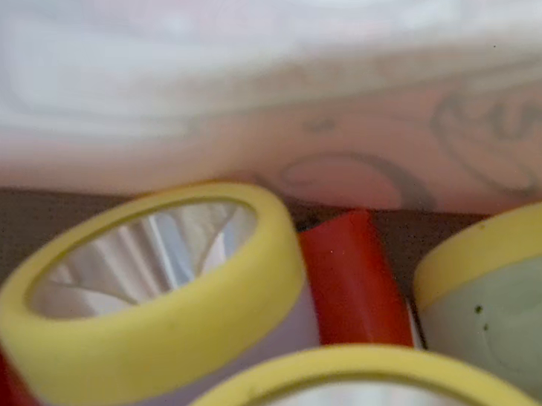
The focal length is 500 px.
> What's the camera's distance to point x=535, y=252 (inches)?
3.4 inches
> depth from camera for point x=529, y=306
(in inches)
3.3 inches
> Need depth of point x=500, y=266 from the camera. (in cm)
8.8 centimeters
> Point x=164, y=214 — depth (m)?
0.087 meters
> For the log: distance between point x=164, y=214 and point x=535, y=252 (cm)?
6.6 centimeters
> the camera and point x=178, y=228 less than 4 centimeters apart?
no
